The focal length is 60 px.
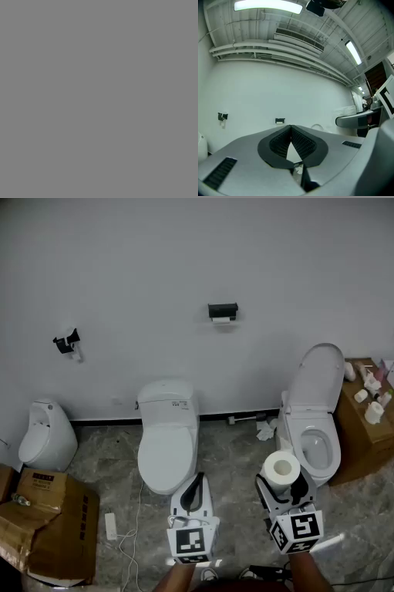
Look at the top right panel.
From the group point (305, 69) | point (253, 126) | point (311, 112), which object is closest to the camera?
point (253, 126)

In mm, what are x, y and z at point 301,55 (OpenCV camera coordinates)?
(183, -1158, 1382)

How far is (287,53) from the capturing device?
1287 millimetres

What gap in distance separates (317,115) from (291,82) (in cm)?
109.5

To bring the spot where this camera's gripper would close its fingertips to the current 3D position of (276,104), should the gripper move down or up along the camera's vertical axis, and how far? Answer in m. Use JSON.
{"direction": "down", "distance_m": 0.080}

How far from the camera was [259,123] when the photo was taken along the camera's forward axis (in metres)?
0.908

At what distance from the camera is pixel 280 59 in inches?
56.86

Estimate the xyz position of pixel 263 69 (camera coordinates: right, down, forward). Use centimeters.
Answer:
(-82.2, -75.3, 128.3)

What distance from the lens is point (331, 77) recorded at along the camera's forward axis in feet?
7.269

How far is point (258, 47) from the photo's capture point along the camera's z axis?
110.6 centimetres

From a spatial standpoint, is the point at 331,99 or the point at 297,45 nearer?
the point at 297,45

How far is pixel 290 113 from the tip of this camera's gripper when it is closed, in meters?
1.137

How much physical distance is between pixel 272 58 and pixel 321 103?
195.1 cm

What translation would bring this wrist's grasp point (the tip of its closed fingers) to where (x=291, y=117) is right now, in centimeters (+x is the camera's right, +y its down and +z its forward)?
(-9.5, 35.2, 108.3)

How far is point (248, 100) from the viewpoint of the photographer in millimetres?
936

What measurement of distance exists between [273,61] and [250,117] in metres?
1.488

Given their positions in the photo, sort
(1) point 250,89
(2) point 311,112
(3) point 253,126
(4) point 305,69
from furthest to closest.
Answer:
(4) point 305,69 > (2) point 311,112 > (1) point 250,89 > (3) point 253,126

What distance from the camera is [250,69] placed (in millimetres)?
1135

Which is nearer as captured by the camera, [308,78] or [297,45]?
[297,45]

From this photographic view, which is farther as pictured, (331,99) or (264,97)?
(331,99)

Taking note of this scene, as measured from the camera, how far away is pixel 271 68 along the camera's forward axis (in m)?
1.383

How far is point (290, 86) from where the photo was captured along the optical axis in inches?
56.20

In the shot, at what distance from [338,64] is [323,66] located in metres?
1.010

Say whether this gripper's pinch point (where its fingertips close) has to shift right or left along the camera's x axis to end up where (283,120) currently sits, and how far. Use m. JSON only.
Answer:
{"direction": "left", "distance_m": 0.248}

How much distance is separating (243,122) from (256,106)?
1.356ft

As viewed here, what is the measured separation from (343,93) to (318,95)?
2.016 m

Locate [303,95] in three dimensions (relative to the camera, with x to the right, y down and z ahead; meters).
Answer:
(0.195, -0.065, 1.502)
